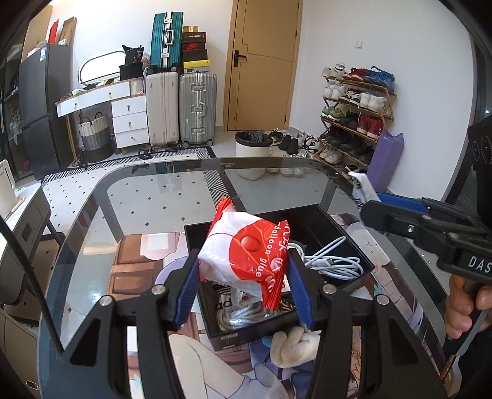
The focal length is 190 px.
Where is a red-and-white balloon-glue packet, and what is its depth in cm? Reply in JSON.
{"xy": [243, 254], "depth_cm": 10.5}
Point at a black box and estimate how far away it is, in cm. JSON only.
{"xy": [193, 54], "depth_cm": 131.3}
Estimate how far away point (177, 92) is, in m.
1.410
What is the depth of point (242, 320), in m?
0.137
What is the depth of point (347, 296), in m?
0.069
